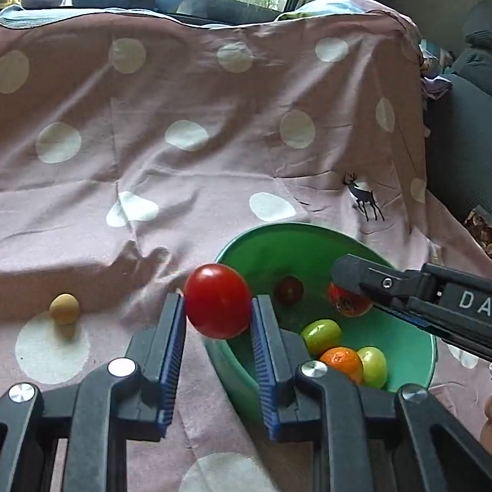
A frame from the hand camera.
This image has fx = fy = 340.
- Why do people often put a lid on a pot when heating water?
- A lid keeps the heat in, so the water boils sooner.
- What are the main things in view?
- There is a gripper holding a red tomato, a green bowl with small round fruits in it, a small tan ball, and a pink cloth with white dots.
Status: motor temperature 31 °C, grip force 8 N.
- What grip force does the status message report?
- The reported grip force is 8 N.
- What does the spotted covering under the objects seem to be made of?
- Woven fabric
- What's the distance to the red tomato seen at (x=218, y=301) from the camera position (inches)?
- 4.5 inches.
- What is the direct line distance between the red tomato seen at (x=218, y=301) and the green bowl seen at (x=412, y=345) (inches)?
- 9.5 inches.
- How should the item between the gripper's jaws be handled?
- Hold it gently, since squeezing too hard could burst its skin.
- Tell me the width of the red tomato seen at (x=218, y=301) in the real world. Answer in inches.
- 0.9 inches.
